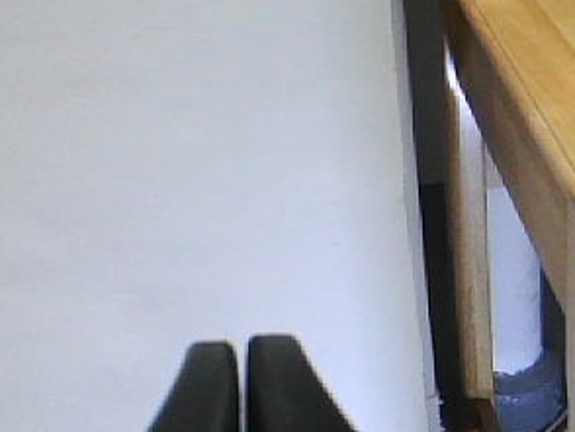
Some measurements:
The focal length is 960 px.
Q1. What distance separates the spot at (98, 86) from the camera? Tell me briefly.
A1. Around 77.8 centimetres.

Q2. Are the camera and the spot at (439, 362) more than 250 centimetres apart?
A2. No

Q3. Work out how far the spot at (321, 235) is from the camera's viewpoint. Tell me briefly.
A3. About 86.9 centimetres from the camera.

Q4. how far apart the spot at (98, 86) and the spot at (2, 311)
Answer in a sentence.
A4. It comes to 25.2 centimetres.

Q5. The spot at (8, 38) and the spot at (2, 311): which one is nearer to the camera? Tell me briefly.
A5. Looks like the spot at (8, 38).

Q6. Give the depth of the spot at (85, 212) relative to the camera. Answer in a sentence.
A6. The spot at (85, 212) sits about 84.2 centimetres away.

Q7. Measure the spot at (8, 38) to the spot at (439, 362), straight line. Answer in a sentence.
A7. It's about 73.3 centimetres.

